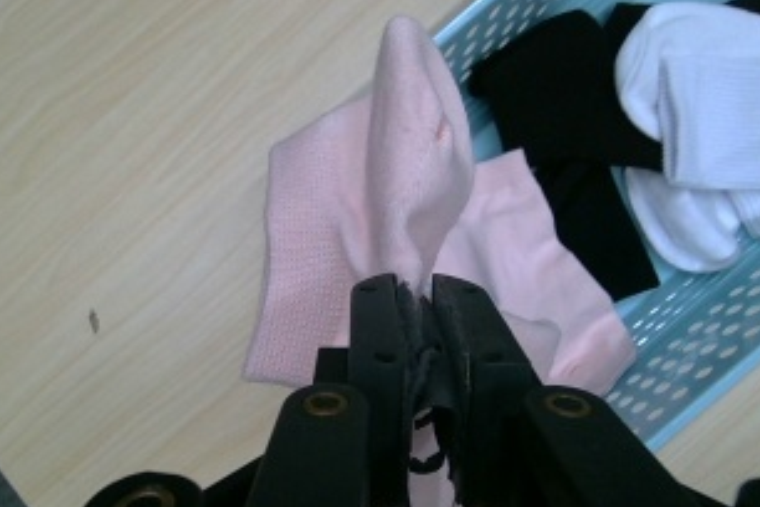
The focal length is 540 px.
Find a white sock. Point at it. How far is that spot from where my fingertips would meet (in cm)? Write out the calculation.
Where the fingertips would meet: pixel (413, 329), depth ~ 11.4 cm
White sock: pixel (686, 219), depth ~ 30.3 cm
Ahead = object depth - fingertip depth = 30.3 - 11.4 = 18.9 cm
Right of the fingertips ~ 17.1 cm
Down from the fingertips ~ -4.9 cm
Distance = sqrt(ahead**2 + right**2 + down**2) = sqrt(18.9**2 + 17.1**2 + (-4.9)**2) = 26.0 cm
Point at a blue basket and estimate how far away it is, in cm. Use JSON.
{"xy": [709, 324], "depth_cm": 29.1}
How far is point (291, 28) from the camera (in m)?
0.350
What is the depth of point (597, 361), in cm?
30.7
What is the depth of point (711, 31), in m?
0.294
